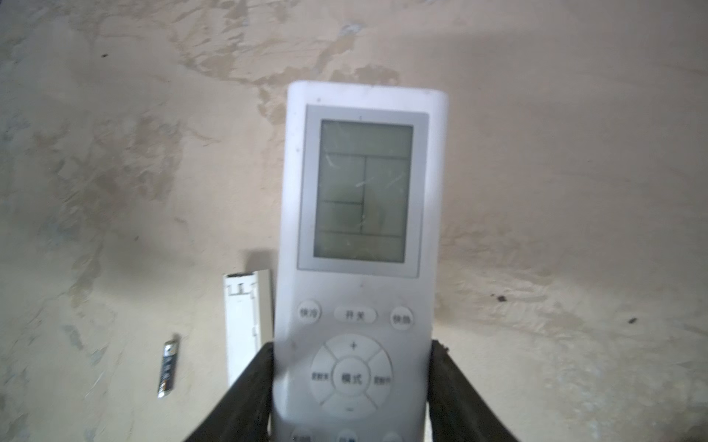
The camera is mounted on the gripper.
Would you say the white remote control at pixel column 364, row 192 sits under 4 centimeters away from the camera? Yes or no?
No.
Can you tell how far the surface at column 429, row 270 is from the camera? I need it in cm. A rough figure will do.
Somewhere near 8 centimeters.
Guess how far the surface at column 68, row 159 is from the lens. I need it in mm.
297 millimeters.
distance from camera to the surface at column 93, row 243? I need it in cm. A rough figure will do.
27 centimeters, roughly.
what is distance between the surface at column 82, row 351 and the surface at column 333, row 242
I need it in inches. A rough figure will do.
Close to 14 inches.
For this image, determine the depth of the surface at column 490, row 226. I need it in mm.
That's 168 millimeters.
